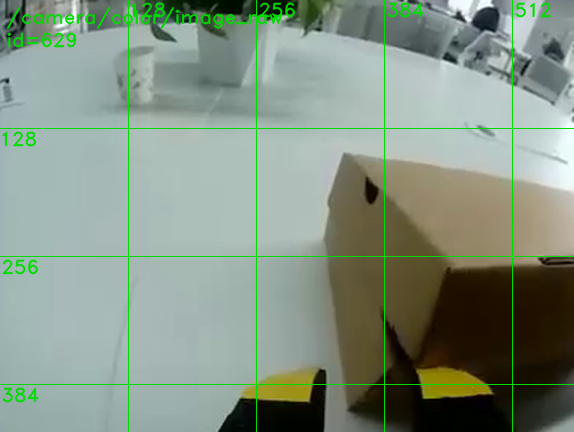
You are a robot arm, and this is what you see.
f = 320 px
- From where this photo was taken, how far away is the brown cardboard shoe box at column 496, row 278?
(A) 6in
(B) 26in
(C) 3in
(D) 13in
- (C)
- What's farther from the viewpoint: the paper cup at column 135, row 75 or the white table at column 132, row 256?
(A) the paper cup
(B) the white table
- (A)
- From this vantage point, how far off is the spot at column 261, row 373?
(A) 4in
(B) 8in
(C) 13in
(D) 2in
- (B)
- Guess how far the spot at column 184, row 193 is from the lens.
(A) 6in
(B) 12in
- (B)
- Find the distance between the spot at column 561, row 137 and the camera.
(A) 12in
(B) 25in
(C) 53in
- (B)
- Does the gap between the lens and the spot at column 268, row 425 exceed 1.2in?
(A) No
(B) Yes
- (B)
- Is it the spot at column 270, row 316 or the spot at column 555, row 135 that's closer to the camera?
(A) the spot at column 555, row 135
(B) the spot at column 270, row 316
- (B)
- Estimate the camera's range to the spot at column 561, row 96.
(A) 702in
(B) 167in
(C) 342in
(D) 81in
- (D)
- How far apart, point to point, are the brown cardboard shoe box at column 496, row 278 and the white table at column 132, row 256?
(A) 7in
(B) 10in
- (B)
